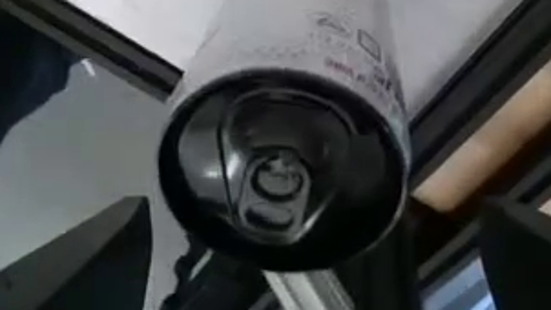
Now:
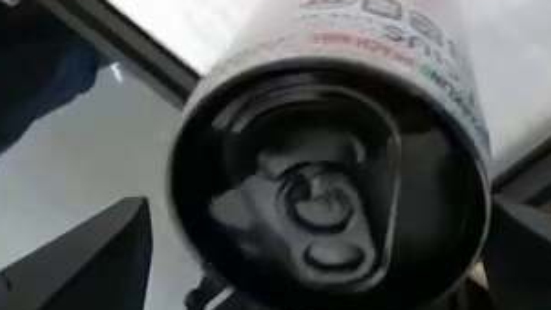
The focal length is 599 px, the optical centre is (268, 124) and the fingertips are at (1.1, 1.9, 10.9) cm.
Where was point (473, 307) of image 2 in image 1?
[417, 236]
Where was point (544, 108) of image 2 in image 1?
[443, 56]
